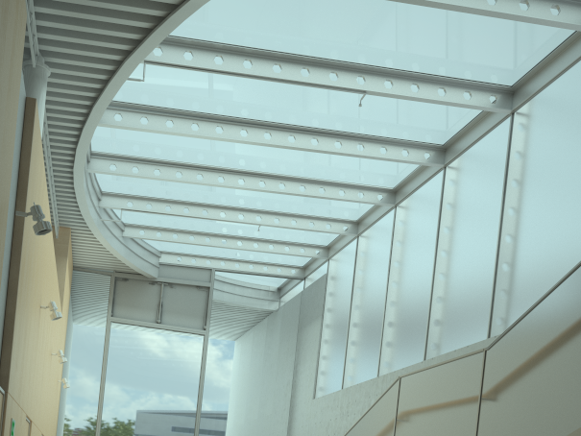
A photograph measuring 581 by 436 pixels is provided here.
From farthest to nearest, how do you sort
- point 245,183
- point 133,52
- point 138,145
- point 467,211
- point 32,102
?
point 245,183, point 138,145, point 467,211, point 133,52, point 32,102

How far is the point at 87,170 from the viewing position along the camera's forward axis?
39.5 ft

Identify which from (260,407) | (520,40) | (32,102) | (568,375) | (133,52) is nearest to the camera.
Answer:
(568,375)

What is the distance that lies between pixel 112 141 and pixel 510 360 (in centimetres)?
764

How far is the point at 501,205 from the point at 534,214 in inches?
30.3

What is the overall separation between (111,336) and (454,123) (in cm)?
857

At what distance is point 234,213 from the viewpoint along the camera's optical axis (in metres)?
14.2

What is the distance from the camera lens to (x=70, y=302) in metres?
16.5

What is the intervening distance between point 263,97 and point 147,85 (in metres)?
1.30

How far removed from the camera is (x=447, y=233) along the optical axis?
10890mm

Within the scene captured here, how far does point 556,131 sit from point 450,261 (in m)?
2.26

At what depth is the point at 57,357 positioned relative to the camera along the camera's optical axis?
13.0m

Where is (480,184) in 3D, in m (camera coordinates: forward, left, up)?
(10.28, -2.20, 0.33)

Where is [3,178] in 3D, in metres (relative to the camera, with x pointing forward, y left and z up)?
(4.67, 1.54, 0.20)

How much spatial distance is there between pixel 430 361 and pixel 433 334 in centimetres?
37

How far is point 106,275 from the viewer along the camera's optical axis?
55.2 feet

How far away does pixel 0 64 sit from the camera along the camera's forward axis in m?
4.31

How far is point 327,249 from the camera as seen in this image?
16302 mm

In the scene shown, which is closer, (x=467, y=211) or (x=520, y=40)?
(x=520, y=40)

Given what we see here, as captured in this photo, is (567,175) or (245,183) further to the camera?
(245,183)

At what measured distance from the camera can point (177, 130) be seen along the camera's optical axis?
10713 mm

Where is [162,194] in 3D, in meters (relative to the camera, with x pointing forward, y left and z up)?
(13.71, 2.01, 0.34)
